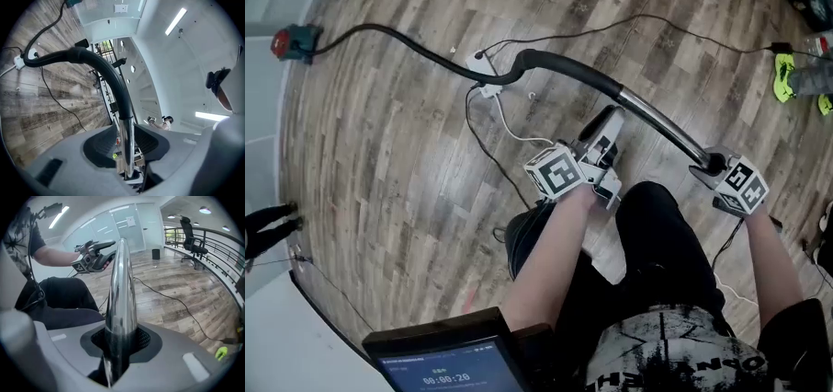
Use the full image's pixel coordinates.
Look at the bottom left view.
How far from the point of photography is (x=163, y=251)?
1.720 m

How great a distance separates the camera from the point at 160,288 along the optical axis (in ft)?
2.292

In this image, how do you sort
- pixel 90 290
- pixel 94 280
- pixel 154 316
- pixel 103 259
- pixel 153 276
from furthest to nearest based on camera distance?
pixel 94 280, pixel 90 290, pixel 153 276, pixel 154 316, pixel 103 259

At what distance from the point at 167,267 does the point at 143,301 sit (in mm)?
938

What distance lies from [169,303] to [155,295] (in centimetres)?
18.8

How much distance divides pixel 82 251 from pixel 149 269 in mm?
1198

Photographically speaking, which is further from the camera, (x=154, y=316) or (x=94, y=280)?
(x=94, y=280)

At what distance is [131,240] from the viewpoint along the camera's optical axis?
217.3 cm

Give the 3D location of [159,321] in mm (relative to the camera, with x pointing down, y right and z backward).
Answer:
(277, 345, -455)

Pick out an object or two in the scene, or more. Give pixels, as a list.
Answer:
- office chair (190,226)
- chrome tube (122,284)

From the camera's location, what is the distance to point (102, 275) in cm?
150.5

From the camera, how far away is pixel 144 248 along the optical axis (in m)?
2.373

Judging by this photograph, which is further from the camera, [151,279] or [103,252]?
[103,252]

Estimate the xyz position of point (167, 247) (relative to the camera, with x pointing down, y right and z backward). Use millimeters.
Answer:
(-2239, 2191, -2016)

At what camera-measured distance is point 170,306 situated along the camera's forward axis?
1.661ft

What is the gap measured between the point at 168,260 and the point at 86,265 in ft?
5.832

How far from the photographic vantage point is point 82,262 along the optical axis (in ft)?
0.546

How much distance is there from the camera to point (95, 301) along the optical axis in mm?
883
